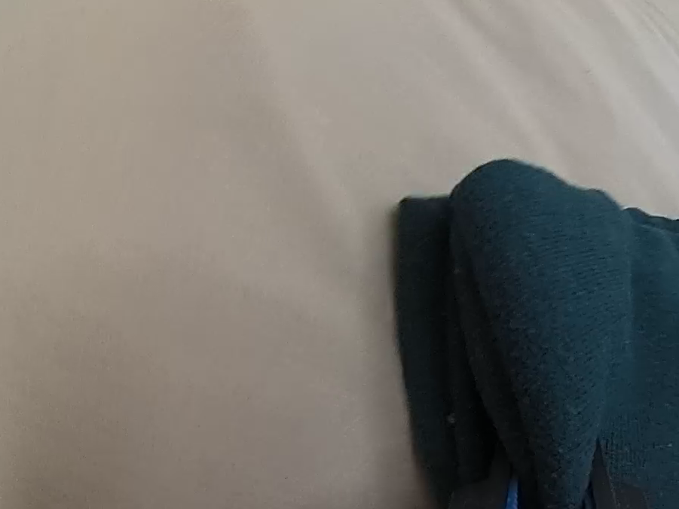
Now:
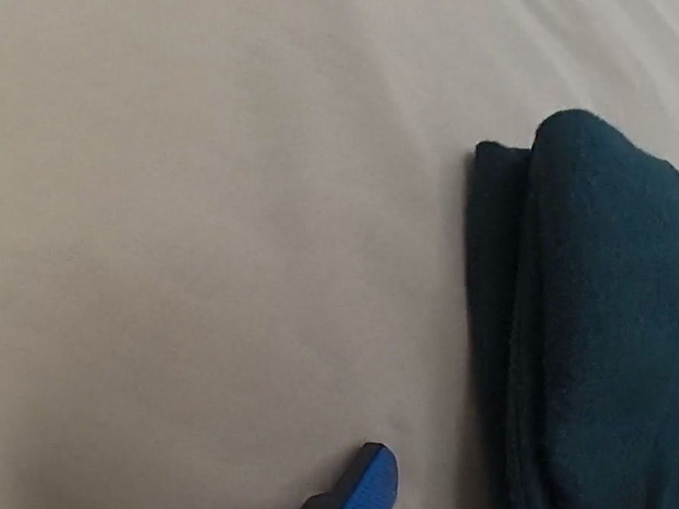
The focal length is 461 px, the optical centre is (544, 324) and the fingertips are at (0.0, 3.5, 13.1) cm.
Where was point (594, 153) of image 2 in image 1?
[524, 206]
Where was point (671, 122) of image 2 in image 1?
[618, 127]
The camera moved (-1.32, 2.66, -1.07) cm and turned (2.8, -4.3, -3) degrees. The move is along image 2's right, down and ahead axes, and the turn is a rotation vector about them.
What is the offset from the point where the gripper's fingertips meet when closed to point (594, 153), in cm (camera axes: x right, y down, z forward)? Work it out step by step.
Same point in image 1: (524, 206)
Lens distortion: too large to triangulate
Depth by eye: about 13.9 cm
Right of the camera: about 1.6 cm
Down from the camera: about -5.4 cm
Offset = (right, down, depth) - fingertips = (1.6, -5.4, 13.9) - (0.0, 3.5, 13.1) = (1.6, -8.9, 0.8) cm
Between the fingers? no
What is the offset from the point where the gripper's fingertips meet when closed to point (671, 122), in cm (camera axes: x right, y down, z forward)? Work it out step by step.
Same point in image 1: (618, 127)
Lens distortion: too large to triangulate
Depth by eye: about 27.2 cm
Right of the camera: about 8.3 cm
Down from the camera: about -13.2 cm
Offset = (right, down, depth) - fingertips = (8.3, -13.2, 27.2) - (0.0, 3.5, 13.1) = (8.3, -16.7, 14.1) cm
Between the fingers? no
